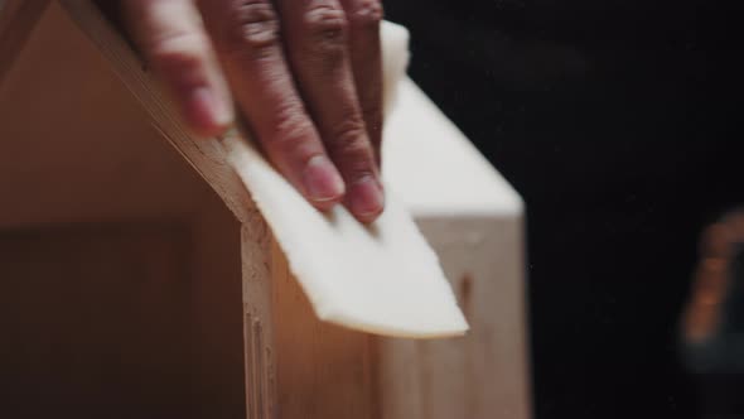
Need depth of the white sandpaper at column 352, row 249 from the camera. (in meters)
Approximately 0.335 m
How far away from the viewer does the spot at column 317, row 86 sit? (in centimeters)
Approximately 35.0 cm
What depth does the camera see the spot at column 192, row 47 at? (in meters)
Approximately 0.308 m
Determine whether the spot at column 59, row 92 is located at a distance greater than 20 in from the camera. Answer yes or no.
No
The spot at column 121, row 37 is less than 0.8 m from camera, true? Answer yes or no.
Yes
